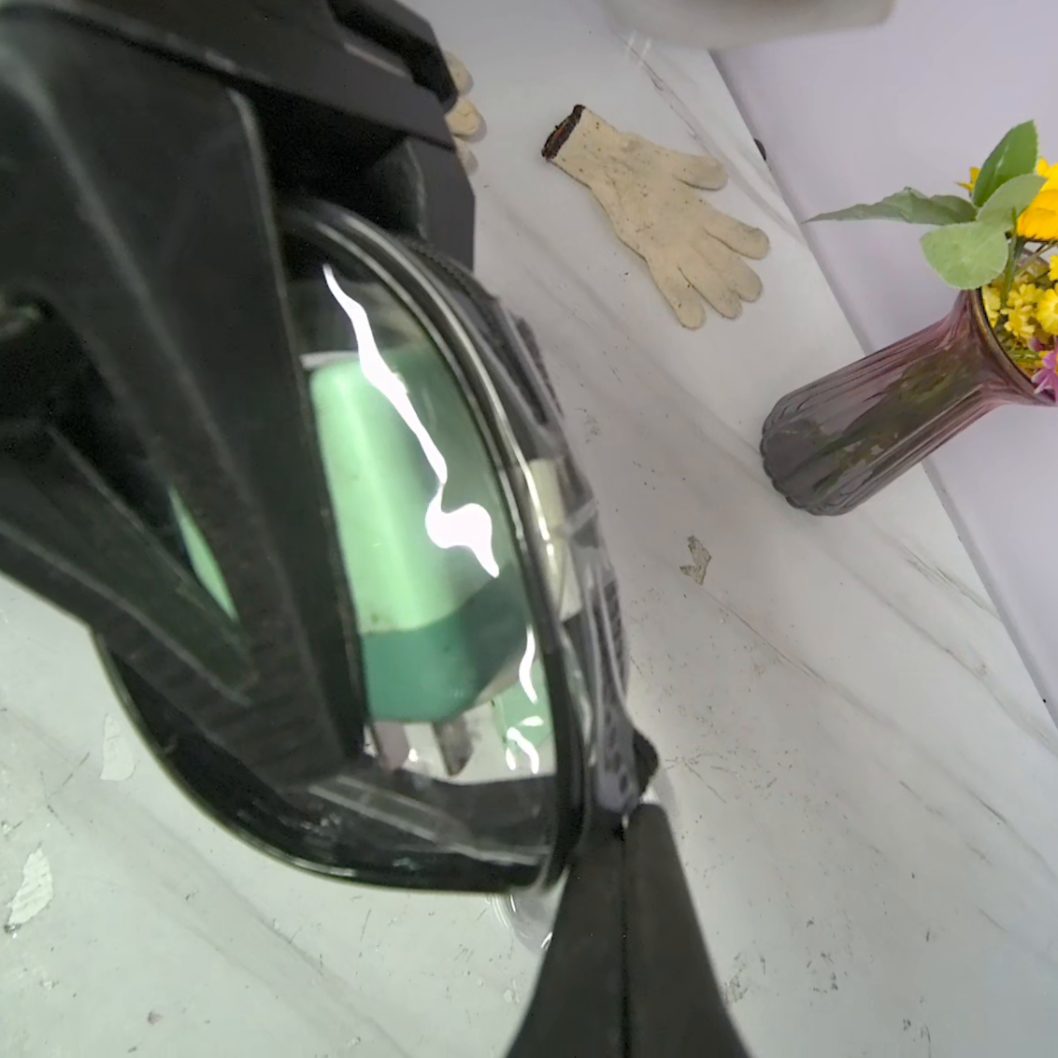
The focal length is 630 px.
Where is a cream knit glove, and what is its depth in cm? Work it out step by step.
Location: (638, 176)
Endpoints: (591, 111), (747, 301)
Span in pixels = √((747 − 591)² + (301 − 111)²) = 246 px
Real span ≈ 20.8 cm
Depth = focal length × real span ÷ span in pixels = 630 × 20.8 ÷ 246 = 53.3 cm
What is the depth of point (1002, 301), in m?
0.35
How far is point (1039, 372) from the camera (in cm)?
32.5
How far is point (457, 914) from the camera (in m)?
0.35
